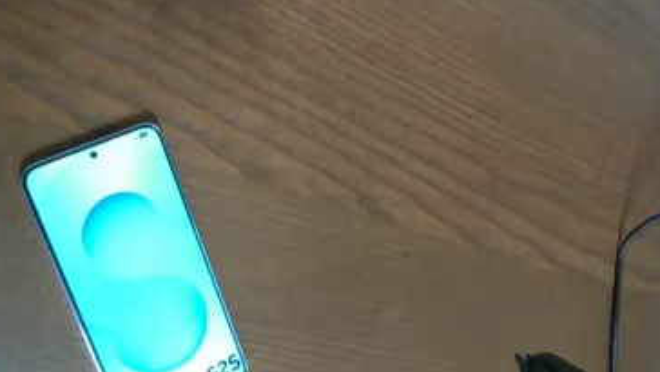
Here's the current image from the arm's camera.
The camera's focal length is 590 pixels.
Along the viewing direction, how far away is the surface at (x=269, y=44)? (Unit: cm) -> I'd estimate 32.4 cm.
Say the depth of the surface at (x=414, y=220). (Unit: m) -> Roughly 0.391 m from the viewpoint.
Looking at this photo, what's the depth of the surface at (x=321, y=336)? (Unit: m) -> About 0.351 m from the camera.
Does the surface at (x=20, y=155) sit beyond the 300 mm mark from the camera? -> No
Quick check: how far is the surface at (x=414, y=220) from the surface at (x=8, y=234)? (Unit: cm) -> approx 24.4 cm
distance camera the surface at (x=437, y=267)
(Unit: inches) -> It's roughly 15.9 in from the lens.
